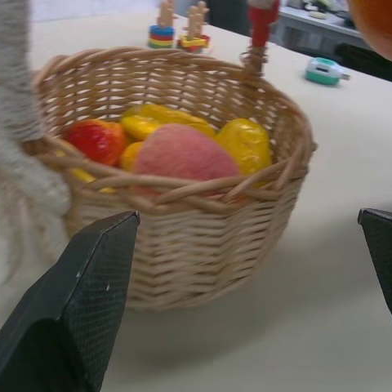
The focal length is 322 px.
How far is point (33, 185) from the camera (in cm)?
15.4
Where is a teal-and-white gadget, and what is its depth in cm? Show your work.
Location: (325, 71)
Opposite edges: (306, 67), (349, 77)
Size in pixels = sqrt((349 - 306)**2 + (77 - 67)**2) = 44 px
Real size ~ 8.8 cm
Depth = focal length * real size / size in pixels = 322 * 8.8 / 44 = 64.4 cm
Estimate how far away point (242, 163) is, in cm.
25.5
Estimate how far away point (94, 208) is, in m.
0.154
